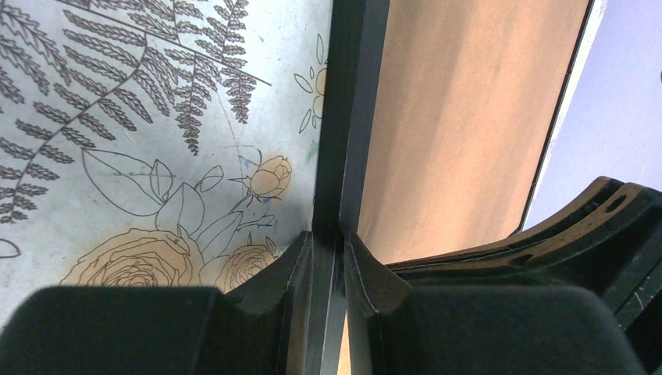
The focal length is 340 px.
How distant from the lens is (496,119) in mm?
304

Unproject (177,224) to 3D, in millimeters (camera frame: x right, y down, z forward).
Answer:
(-49, 11, 105)

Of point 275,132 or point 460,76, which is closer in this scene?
point 275,132

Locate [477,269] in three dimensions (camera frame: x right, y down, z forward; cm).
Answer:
(5.5, 2.9, 12.6)

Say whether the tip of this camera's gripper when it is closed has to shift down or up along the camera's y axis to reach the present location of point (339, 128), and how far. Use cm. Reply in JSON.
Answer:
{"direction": "up", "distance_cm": 4.4}

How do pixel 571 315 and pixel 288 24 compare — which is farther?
pixel 288 24

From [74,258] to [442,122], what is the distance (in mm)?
204

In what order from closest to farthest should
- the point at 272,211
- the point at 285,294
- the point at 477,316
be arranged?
1. the point at 477,316
2. the point at 285,294
3. the point at 272,211

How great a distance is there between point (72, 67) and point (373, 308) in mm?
83

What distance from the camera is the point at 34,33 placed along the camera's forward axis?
0.069 m

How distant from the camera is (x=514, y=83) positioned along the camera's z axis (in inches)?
12.35

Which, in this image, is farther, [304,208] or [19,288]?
[304,208]

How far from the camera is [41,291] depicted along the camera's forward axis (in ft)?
0.110

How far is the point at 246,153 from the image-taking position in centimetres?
11.6

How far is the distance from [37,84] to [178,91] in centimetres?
3.0

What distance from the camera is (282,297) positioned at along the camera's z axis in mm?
73

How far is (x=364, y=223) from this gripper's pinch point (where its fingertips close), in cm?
3.8

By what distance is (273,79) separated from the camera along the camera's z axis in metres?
0.115

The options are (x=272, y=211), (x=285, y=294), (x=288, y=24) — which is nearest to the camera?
(x=285, y=294)

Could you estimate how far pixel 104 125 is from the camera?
0.082 metres

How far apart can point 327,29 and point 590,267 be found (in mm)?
119

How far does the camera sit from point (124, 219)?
9.3cm

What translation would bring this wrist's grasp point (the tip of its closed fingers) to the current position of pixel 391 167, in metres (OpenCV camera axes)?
(0.035, -0.032, 0.038)

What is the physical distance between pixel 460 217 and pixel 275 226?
21.7cm

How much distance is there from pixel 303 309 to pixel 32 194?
82 millimetres

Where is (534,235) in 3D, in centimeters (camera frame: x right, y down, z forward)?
(8.5, 1.9, 14.0)

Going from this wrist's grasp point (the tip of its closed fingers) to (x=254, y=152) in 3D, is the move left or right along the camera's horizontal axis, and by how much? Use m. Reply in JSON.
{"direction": "left", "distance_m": 0.025}
